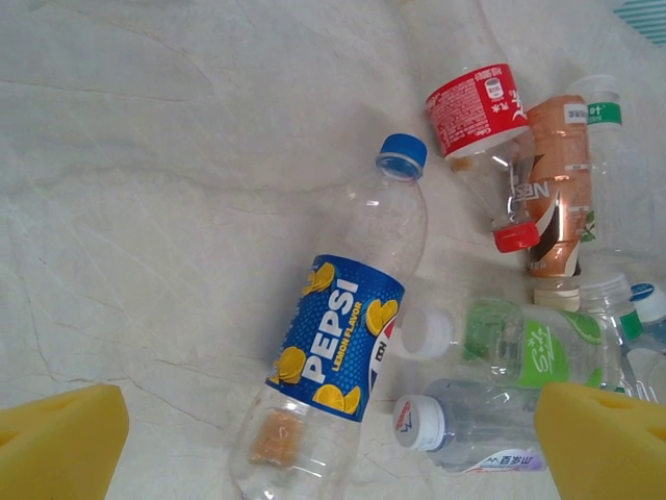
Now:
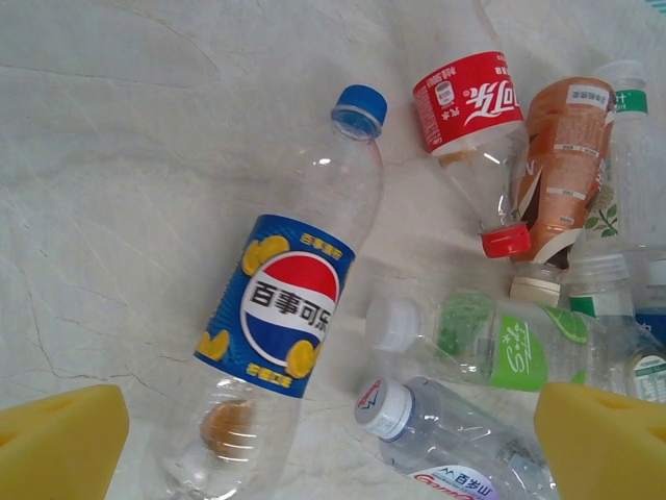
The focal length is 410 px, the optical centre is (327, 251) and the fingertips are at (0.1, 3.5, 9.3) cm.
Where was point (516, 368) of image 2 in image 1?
[541, 368]
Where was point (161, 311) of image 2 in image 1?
[157, 317]
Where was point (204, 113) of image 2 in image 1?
[198, 125]
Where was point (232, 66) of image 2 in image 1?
[225, 80]
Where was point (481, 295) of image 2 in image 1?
[505, 302]
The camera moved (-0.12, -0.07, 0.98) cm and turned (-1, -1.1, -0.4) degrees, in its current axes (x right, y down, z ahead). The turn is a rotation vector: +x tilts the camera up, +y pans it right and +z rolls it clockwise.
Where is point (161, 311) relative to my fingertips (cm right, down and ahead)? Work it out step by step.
Match in image 1: (157, 317)
Lens distortion: small
Without the rotation = (157, 317) rotated by (1, 1.1, 0.4) degrees = (166, 308)
Disparity in x = 166 - 161 = 5 px, too small to triangulate
Depth ≈ 22.1 cm
Right of the camera = (x - centre x) · depth / focal length = (161 - 327) · 22.1 / 410 = -8.9 cm
Down from the camera = (y - centre y) · depth / focal length = (311 - 251) · 22.1 / 410 = 3.2 cm
From the fingertips = (right, down, depth) - fingertips = (-8.9, 3.2, 22.1) - (0.1, 3.5, 9.3) = (-9.0, -0.3, 12.8) cm
Between the fingers? no
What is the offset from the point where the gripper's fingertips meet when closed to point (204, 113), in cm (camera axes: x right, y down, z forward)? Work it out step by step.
Match in image 1: (198, 125)
Lens distortion: small
Without the rotation = (198, 125) rotated by (1, 1.1, 0.4) degrees = (207, 117)
Disparity in y = 117 - 113 = 4 px, too small to triangulate
Depth ≈ 24.2 cm
Right of the camera = (x - centre x) · depth / focal length = (204 - 327) · 24.2 / 410 = -7.3 cm
Down from the camera = (y - centre y) · depth / focal length = (113 - 251) · 24.2 / 410 = -8.1 cm
From the fingertips = (right, down, depth) - fingertips = (-7.3, -8.1, 24.2) - (0.1, 3.5, 9.3) = (-7.4, -11.6, 14.9) cm
Between the fingers? no
